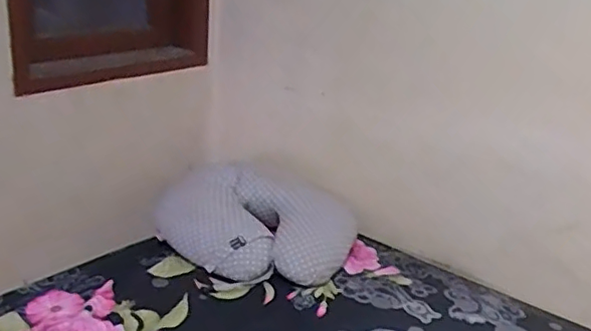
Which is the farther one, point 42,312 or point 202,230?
point 202,230

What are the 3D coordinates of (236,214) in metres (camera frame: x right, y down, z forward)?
(-0.137, 0.113, 1.410)

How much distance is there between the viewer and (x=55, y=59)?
1.37 m

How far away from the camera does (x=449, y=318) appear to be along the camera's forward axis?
131.1cm

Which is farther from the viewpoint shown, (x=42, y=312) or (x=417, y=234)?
(x=417, y=234)

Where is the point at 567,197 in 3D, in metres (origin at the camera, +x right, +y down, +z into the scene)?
(0.659, 0.077, 1.470)

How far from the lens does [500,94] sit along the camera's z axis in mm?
1518

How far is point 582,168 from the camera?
56.49 inches

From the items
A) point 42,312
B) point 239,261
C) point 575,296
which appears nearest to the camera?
point 42,312

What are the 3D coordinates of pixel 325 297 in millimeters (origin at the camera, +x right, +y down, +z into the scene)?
(66, 293, 1345)

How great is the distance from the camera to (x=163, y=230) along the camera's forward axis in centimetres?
146.2

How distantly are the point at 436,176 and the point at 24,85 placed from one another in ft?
3.39

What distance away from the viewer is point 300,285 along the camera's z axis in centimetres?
135.3

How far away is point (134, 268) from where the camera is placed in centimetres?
137.6

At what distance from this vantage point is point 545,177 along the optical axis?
58.79 inches

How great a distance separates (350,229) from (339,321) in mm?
320

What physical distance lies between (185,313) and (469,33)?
950 millimetres

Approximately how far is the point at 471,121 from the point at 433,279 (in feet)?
1.40

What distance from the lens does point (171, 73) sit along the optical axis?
1595 mm

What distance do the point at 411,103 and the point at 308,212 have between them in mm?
408

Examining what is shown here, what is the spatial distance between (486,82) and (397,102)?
9.40 inches

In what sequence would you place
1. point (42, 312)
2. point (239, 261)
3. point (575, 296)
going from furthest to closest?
point (575, 296) → point (239, 261) → point (42, 312)

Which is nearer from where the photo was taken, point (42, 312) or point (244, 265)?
point (42, 312)
